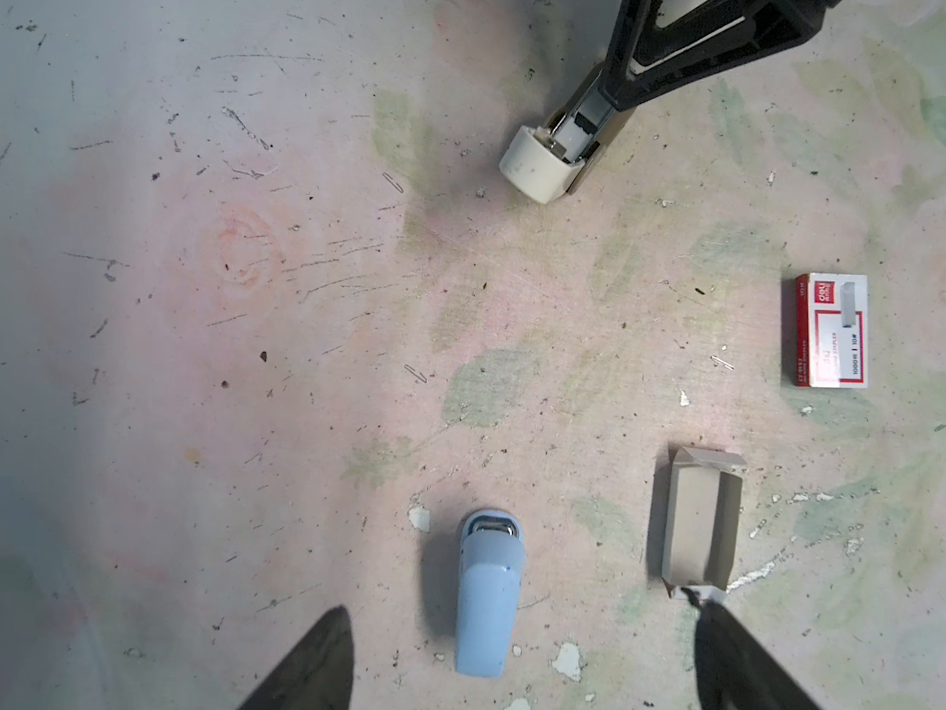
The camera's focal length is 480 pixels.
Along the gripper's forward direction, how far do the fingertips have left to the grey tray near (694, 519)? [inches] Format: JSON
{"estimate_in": 4.4}
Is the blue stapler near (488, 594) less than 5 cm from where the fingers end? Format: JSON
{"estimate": false}
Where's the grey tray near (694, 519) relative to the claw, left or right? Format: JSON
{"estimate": "right"}
